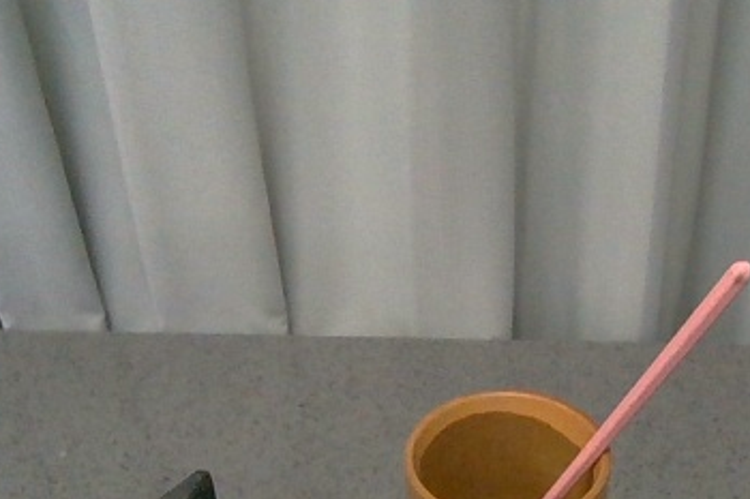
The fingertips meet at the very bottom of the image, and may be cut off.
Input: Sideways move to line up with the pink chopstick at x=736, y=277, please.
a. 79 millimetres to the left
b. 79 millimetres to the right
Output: b
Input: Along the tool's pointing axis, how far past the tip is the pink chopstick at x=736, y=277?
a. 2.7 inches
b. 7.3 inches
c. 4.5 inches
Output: b
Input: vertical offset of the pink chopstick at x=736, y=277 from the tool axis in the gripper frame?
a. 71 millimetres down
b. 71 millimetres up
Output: a
